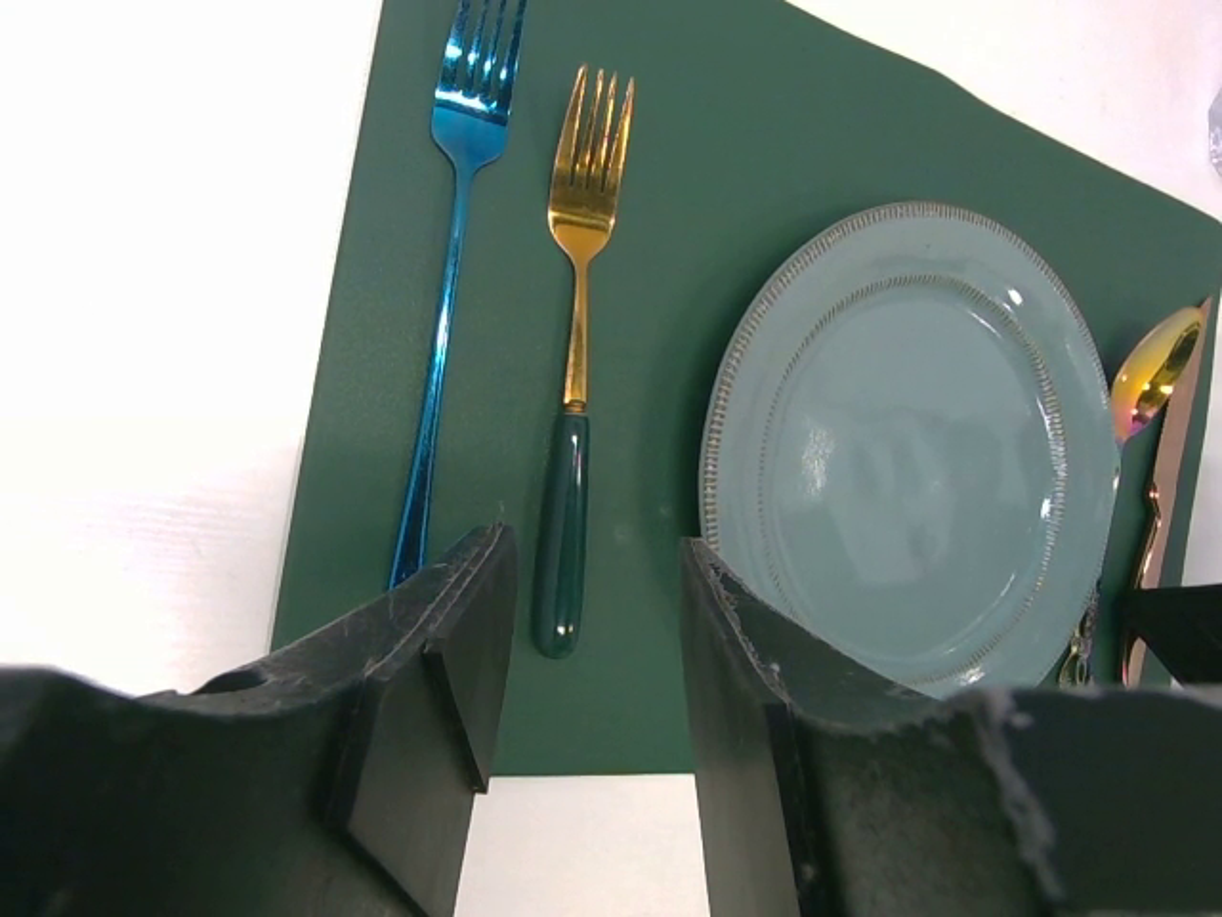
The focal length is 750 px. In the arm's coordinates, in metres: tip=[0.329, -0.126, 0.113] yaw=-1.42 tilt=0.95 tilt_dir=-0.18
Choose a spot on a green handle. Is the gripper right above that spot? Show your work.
Green handle: at (562, 530)
Spot straight below the gripper: (476, 510)
Gap right in the picture ≈ 0.027 m
Gap up in the picture ≈ -0.006 m
Picture right, in the arm's axes = (cos(yaw), sin(yaw)) = (cos(-1.42), sin(-1.42)) = (0.150, -0.989)
Picture up, in the arm's axes = (-sin(yaw), cos(yaw)) = (0.989, 0.150)
Move = gap right × picture right + gap up × picture up = 0.027 × (0.150, -0.989) + (-0.006) × (0.989, 0.150) = (-0.002, -0.028) m
Target = tip + move = (0.329, -0.126) + (-0.002, -0.028) = (0.327, -0.154) m
Length of the move = √((-0.002)² + (-0.028)²) = 0.028 m
Lined up (within 0.02 m)? 0.028 ≥ 0.02, so no
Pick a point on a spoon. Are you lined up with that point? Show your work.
Spoon: at (1148, 377)
Spot straight below the gripper: (476, 510)
Gap right in the picture ≈ 0.323 m
Gap up in the picture ≈ 0.059 m
Picture right, in the arm's axes = (cos(yaw), sin(yaw)) = (cos(-1.42), sin(-1.42)) = (0.150, -0.989)
Picture up, in the arm's axes = (-sin(yaw), cos(yaw)) = (0.989, 0.150)
Move = gap right × picture right + gap up × picture up = 0.323 × (0.150, -0.989) + 0.059 × (0.989, 0.150) = (0.107, -0.311) m
Target = tip + move = (0.329, -0.126) + (0.107, -0.311) = (0.436, -0.437) m
Length of the move = √(0.107² + (-0.311)²) = 0.329 m
Lined up (within 0.02 m)? 0.329 ≥ 0.02, so no
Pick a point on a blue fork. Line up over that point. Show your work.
Blue fork: at (472, 90)
Spot straight below the gripper: (476, 510)
Gap right in the picture ≈ -0.004 m
Gap up in the picture ≈ 0.132 m
Picture right, in the arm's axes = (cos(yaw), sin(yaw)) = (cos(-1.42), sin(-1.42)) = (0.150, -0.989)
Picture up, in the arm's axes = (-sin(yaw), cos(yaw)) = (0.989, 0.150)
Move = gap right × picture right + gap up × picture up = -0.004 × (0.150, -0.989) + 0.132 × (0.989, 0.150) = (0.130, 0.024) m
Target = tip + move = (0.329, -0.126) + (0.130, 0.024) = (0.459, -0.102) m
Length of the move = √(0.130² + 0.024²) = 0.132 m
Lined up before moving (within 0.02 m)? 0.132 ≥ 0.02, so no
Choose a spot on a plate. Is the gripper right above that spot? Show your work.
Plate: at (909, 457)
Spot straight below the gripper: (476, 510)
Gap right in the picture ≈ 0.180 m
Gap up in the picture ≈ 0.019 m
Picture right, in the arm's axes = (cos(yaw), sin(yaw)) = (cos(-1.42), sin(-1.42)) = (0.150, -0.989)
Picture up, in the arm's axes = (-sin(yaw), cos(yaw)) = (0.989, 0.150)
Move = gap right × picture right + gap up × picture up = 0.180 × (0.150, -0.989) + 0.019 × (0.989, 0.150) = (0.046, -0.175) m
Target = tip + move = (0.329, -0.126) + (0.046, -0.175) = (0.375, -0.301) m
Length of the move = √(0.046² + (-0.175)²) = 0.181 m
Lined up (within 0.02 m)? 0.181 ≥ 0.02, so no
